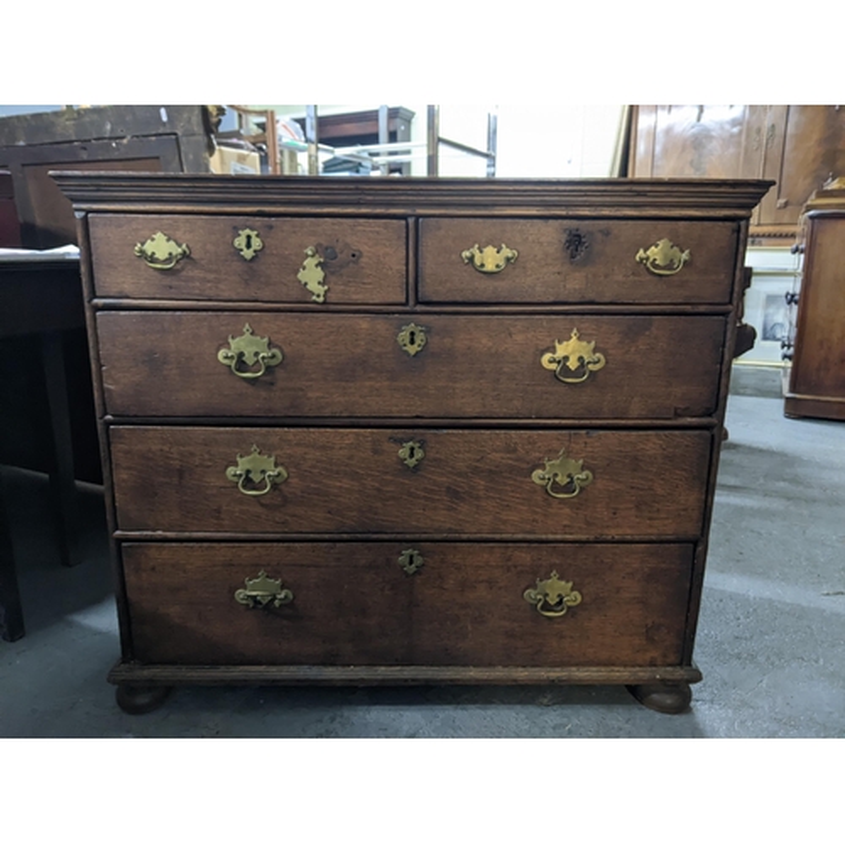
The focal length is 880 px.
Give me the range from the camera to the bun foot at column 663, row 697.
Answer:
141 cm
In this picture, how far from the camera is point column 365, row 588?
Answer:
137 cm
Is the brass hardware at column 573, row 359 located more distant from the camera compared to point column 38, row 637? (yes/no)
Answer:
No
